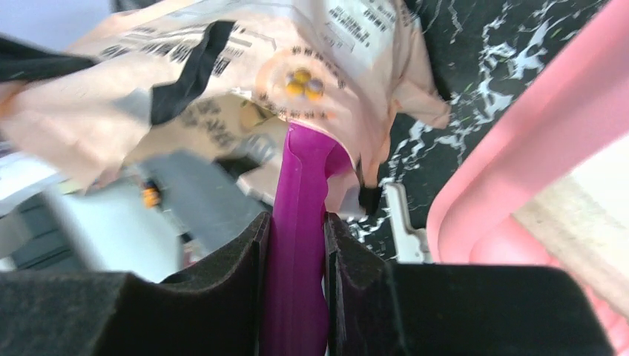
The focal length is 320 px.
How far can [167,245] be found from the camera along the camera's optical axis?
92.33 inches

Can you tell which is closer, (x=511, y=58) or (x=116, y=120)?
(x=116, y=120)

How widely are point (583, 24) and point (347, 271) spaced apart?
9.52 inches

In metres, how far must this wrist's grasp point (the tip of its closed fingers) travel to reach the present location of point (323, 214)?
0.02

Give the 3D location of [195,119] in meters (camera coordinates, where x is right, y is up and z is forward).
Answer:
(-0.067, 0.035, 0.180)

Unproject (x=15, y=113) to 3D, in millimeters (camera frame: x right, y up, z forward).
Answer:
(-146, 33, 155)

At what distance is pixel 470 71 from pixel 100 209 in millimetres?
2696

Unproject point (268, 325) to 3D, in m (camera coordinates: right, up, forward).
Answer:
(-0.015, -0.045, 0.101)

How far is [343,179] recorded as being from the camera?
0.16 metres

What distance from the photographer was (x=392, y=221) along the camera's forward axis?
371mm

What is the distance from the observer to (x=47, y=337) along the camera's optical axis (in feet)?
0.10

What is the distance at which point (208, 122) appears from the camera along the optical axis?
0.623 feet

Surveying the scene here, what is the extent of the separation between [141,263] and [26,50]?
2317 millimetres

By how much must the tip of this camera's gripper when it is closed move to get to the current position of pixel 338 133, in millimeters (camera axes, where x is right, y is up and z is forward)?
(19, 41, 9)

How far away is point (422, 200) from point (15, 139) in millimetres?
320

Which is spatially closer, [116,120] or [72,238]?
[116,120]

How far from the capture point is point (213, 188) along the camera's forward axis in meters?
0.67

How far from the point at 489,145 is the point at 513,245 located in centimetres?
6.8

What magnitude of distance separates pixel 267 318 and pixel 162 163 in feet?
2.64

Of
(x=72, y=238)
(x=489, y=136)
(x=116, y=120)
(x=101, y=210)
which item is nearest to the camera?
(x=116, y=120)

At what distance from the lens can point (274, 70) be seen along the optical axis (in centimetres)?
16.4

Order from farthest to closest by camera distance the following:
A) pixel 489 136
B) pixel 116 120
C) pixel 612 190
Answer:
pixel 612 190
pixel 489 136
pixel 116 120

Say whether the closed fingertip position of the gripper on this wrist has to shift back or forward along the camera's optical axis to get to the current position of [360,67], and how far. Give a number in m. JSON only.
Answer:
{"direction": "forward", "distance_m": 0.043}

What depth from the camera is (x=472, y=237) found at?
20.4 cm

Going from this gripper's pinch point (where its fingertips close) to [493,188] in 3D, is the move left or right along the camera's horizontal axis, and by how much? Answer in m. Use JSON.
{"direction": "right", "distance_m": 0.107}

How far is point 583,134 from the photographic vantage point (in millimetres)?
122
